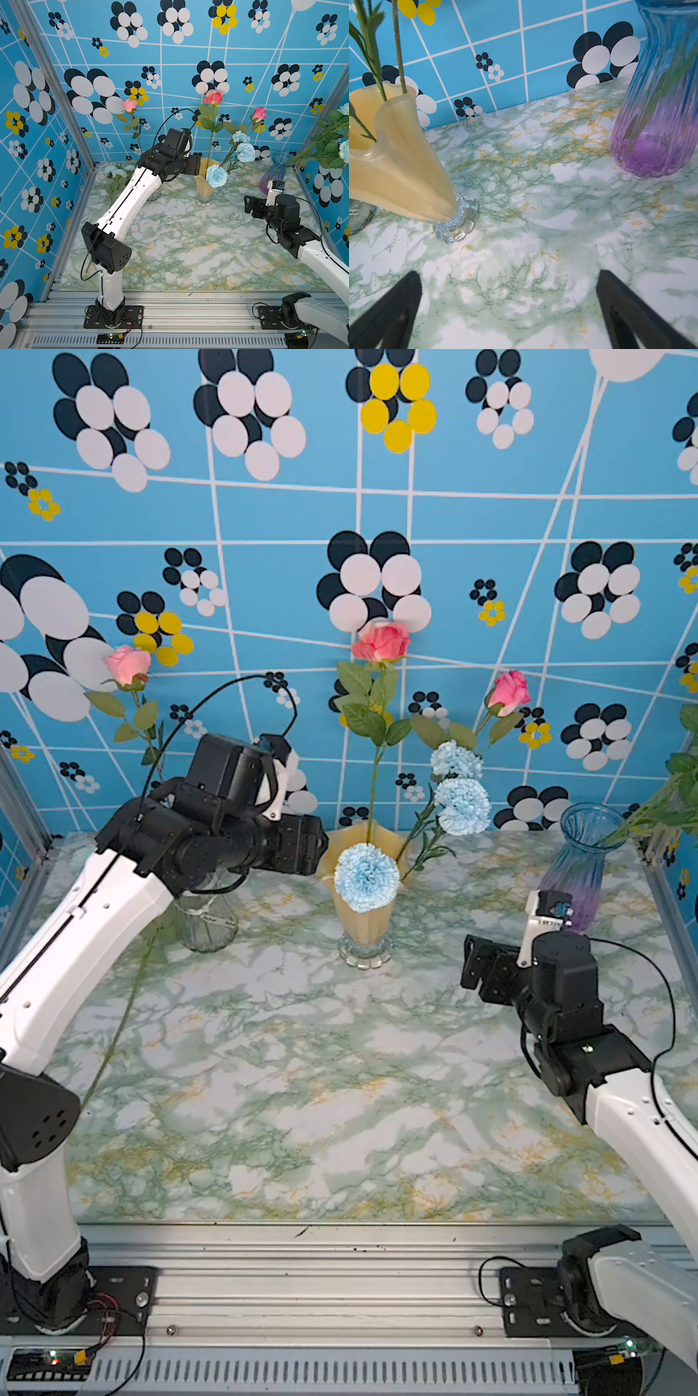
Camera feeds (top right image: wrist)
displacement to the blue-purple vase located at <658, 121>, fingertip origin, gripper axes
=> Right by 0.195 m, then up by 0.029 m, then forward by 0.188 m.
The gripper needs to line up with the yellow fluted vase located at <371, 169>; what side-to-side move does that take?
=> Left by 0.127 m.
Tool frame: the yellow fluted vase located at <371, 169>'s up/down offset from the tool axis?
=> Up by 0.007 m.
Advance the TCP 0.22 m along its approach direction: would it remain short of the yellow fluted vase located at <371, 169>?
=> No.
